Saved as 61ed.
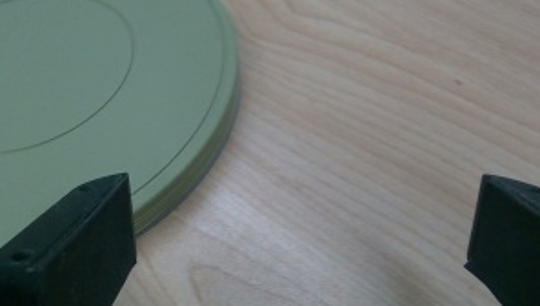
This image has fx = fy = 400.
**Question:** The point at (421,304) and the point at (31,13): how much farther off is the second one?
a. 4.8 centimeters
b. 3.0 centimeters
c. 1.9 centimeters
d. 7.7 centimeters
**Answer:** a

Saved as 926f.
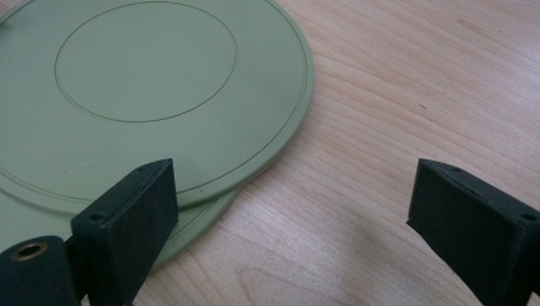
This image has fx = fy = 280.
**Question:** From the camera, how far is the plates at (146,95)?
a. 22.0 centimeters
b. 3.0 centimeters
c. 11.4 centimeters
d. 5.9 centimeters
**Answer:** c

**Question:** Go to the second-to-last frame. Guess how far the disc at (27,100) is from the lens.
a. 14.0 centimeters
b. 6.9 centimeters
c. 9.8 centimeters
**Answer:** a

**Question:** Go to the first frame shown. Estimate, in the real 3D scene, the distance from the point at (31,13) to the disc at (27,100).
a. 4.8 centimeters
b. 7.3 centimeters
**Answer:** a

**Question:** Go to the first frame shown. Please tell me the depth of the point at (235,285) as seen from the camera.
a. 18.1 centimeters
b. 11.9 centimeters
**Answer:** b

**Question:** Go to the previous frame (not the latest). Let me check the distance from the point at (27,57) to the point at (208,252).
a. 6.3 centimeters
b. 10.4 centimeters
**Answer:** b

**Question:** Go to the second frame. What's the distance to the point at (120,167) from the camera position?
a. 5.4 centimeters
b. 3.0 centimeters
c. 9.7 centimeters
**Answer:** c

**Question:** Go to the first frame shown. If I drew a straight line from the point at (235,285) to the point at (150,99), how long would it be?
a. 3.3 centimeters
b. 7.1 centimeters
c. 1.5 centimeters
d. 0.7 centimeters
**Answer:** b

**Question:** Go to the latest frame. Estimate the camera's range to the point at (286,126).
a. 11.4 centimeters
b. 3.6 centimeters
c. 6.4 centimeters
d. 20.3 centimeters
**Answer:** a

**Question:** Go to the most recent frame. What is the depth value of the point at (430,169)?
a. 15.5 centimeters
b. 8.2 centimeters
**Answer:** b

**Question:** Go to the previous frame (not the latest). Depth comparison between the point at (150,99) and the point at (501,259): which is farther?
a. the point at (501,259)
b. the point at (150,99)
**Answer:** b

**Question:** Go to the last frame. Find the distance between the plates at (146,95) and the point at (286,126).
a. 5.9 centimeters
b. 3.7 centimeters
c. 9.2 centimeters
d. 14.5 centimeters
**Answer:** a

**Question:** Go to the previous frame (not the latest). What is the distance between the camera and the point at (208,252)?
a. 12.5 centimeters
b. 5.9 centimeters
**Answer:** a

